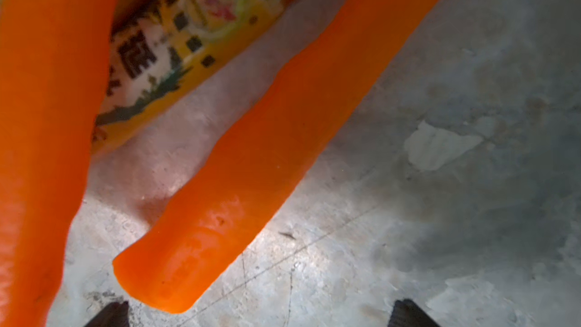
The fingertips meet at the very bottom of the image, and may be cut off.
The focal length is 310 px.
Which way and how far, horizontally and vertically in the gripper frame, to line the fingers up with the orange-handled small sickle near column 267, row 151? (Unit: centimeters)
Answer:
Shift 0.3 cm right and 5.0 cm up.
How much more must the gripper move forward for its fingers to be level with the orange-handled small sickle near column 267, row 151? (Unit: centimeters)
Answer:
1.0 cm or so.
